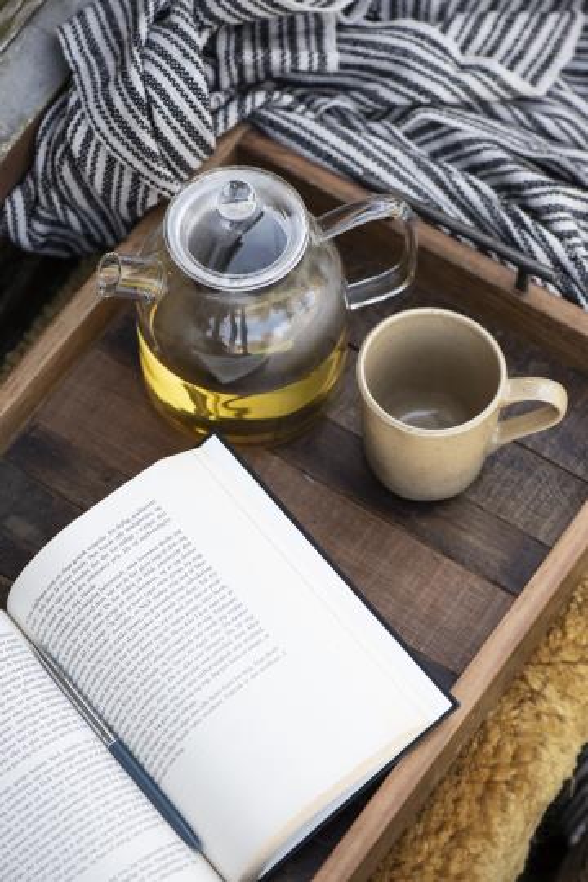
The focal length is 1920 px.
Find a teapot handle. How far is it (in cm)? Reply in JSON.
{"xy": [361, 218], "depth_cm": 113.4}
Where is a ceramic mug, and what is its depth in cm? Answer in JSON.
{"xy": [441, 402], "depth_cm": 120.4}
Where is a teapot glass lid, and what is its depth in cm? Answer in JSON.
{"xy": [236, 227], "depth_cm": 109.3}
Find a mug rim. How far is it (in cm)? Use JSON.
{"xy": [418, 428], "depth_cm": 111.0}
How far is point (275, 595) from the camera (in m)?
1.106
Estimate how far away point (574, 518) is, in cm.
116.7
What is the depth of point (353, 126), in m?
1.308
